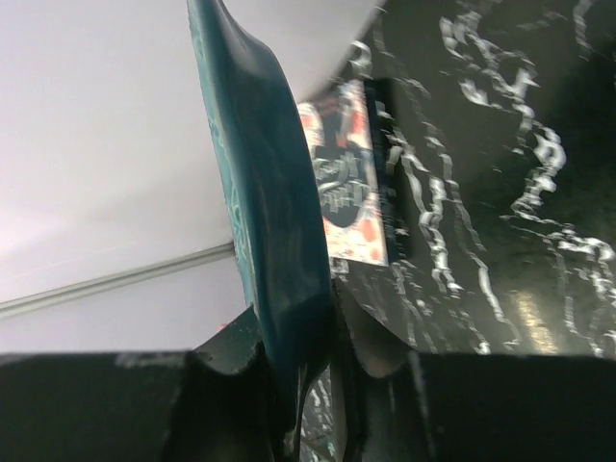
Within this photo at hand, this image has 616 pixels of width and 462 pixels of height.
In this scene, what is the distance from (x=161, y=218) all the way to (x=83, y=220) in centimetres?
13.2

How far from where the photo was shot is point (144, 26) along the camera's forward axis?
0.29 metres

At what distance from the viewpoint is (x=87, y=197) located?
20.33 inches

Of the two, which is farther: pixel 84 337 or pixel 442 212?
pixel 84 337

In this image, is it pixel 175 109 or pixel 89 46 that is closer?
pixel 89 46

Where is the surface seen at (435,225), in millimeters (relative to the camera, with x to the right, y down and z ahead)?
(119, -9, 363)

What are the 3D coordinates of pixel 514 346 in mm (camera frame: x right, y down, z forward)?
(171, 94, 316)

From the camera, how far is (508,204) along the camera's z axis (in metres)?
0.29

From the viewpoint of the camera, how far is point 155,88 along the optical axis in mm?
365

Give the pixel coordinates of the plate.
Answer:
[264, 183]

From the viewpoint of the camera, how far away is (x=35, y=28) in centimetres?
26.5

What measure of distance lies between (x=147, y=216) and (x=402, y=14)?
0.51 meters

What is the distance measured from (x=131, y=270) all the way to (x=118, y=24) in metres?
0.75

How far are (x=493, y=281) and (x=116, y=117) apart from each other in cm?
39.5

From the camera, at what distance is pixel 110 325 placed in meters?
0.88

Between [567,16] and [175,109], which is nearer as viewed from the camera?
[567,16]

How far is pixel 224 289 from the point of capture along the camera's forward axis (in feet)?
3.29

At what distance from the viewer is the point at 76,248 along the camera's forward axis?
2.215 ft
